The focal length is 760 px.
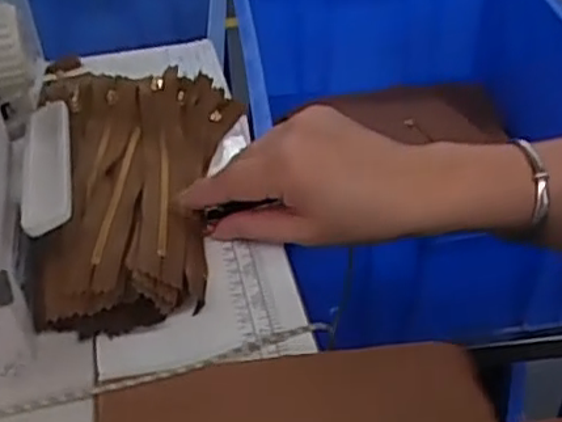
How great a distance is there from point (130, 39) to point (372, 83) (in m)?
0.337

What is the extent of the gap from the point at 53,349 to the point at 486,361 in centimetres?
46.6

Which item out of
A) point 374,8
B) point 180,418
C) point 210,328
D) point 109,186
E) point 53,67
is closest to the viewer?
point 180,418

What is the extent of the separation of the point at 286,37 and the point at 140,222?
568 millimetres

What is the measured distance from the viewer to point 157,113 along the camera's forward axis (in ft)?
1.745

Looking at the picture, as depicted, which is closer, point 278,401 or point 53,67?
point 278,401

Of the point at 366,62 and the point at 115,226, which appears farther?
the point at 366,62

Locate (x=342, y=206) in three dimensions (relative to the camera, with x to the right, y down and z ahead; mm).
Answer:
(33, -2, 415)

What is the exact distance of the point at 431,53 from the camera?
3.239ft

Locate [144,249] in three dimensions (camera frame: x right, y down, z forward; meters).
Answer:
(-0.074, 0.021, 0.415)

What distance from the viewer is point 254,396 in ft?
1.158

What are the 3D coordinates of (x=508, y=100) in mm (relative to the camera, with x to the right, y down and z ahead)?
(323, -157, 1084)

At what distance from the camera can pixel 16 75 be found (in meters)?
0.363

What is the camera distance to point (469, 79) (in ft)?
3.414

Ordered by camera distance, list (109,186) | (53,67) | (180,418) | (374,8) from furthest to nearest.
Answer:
(374,8) → (53,67) → (109,186) → (180,418)

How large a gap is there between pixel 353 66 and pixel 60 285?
0.687 metres

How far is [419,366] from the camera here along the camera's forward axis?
0.366 meters

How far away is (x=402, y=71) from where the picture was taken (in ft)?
3.361

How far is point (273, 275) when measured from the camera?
0.434 m

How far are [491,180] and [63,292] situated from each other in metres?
0.238

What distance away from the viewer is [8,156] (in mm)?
431

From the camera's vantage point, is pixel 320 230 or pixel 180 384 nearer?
pixel 180 384
